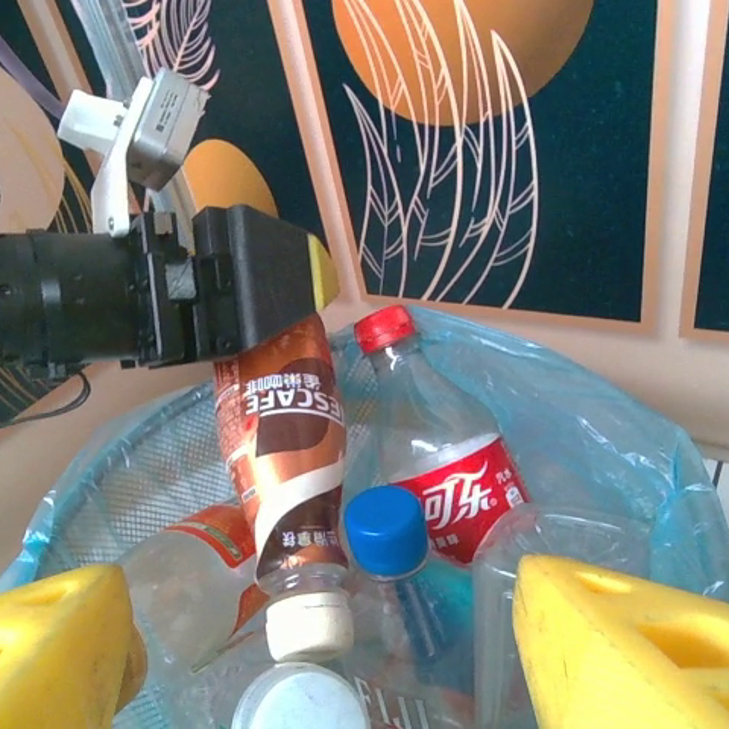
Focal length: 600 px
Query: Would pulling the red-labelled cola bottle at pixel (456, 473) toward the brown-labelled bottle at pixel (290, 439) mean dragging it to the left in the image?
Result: Yes.
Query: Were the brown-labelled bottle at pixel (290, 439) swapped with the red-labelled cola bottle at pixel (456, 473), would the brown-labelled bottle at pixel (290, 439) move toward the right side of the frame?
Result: Yes.
